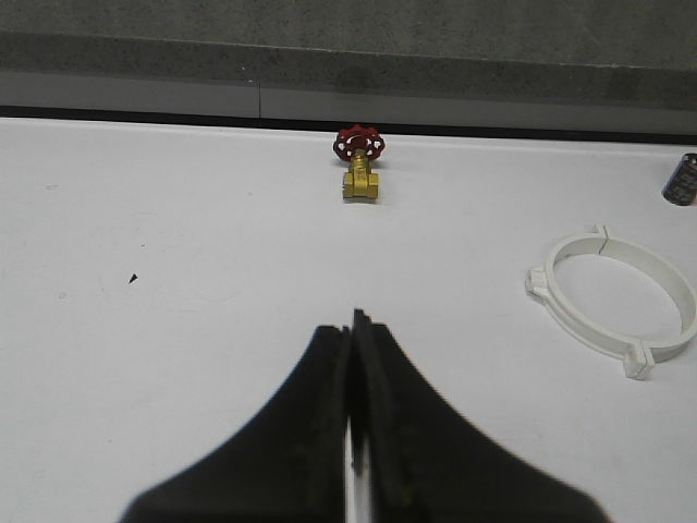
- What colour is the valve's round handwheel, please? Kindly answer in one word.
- Red
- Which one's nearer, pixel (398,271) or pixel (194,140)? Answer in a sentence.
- Pixel (398,271) is closer.
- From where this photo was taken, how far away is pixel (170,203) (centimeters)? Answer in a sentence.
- That's 49.4 centimetres.
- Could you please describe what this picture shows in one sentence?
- A dark gripper points out over a white tabletop holding a brass valve with a red handwheel, a white ring with small tabs, and a small dark cylindrical object near the right edge.
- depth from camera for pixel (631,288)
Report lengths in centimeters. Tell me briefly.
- Estimated at 45.6 centimetres.
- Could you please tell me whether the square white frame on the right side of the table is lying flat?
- The white object on the right is actually round rather than square, and it is lying flat.
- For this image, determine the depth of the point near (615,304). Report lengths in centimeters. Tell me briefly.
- About 44.1 centimetres.
